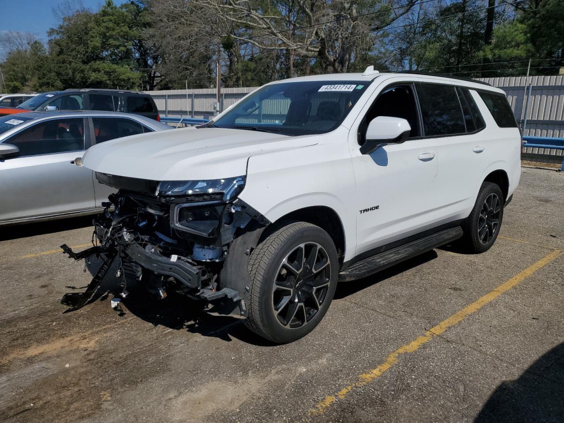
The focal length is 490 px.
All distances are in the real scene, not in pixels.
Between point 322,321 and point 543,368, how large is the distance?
1.67 meters

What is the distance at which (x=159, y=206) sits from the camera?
348cm

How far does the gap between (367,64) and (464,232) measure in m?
29.4

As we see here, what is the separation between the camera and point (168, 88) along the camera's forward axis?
51.7 meters

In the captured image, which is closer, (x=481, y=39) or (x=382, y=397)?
(x=382, y=397)

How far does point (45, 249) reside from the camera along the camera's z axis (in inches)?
236

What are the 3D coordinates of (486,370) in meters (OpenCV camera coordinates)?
(1.45, 1.13, 3.45)

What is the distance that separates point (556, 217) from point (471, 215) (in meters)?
3.41

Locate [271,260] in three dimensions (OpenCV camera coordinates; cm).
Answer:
(-7, 33, 328)

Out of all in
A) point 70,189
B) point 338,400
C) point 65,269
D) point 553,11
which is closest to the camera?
point 338,400

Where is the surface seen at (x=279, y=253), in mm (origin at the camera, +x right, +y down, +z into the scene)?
(-20, 287, 3314)

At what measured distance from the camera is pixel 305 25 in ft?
102

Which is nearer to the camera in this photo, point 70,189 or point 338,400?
point 338,400

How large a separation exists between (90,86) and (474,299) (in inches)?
2140

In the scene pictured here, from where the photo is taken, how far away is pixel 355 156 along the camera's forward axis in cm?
391

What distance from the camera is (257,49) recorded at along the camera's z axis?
3703 centimetres

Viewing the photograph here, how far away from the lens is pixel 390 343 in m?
3.79

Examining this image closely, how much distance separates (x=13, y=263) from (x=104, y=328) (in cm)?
219

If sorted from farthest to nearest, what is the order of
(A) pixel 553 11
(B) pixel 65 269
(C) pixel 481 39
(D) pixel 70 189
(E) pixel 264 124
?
(C) pixel 481 39
(A) pixel 553 11
(D) pixel 70 189
(B) pixel 65 269
(E) pixel 264 124

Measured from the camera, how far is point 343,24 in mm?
28547

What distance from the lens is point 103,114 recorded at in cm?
705

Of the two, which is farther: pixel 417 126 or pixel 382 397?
pixel 417 126

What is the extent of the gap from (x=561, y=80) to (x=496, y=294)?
1358 cm
